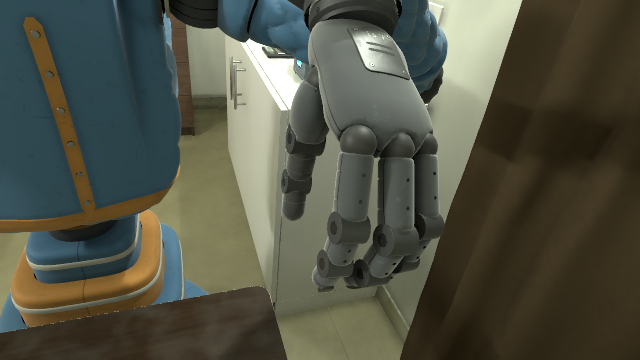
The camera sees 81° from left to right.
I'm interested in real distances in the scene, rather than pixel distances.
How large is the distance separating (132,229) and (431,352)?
30.50 inches

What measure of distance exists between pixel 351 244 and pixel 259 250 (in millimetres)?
1271

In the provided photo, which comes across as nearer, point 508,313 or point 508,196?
point 508,196

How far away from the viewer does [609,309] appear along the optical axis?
0.609 metres

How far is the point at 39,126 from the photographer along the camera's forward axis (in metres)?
0.500

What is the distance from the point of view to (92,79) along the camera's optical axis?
0.493m

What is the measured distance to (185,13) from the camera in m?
0.520

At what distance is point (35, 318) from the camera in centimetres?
70.9

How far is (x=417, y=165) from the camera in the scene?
211 millimetres

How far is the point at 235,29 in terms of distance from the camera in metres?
0.515

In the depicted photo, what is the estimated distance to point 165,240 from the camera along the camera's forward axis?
3.129ft

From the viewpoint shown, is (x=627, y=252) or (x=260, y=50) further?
(x=260, y=50)

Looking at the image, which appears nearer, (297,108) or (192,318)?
(297,108)

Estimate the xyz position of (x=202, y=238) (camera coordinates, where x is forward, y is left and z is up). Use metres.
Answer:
(1.644, 0.514, -0.256)

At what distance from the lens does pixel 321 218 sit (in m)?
1.153

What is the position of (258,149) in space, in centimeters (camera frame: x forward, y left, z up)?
(124.4, 20.4, 10.1)

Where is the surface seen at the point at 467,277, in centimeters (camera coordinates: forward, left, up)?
(80.8, -31.7, -20.9)

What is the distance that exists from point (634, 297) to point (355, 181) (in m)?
0.620

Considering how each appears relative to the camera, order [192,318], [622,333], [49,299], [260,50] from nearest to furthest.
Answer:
[192,318] < [622,333] < [49,299] < [260,50]

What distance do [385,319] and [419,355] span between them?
0.978 ft

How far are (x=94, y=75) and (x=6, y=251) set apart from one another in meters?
1.413

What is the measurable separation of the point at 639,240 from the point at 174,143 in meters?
0.726

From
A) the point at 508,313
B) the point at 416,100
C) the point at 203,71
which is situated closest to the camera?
the point at 416,100
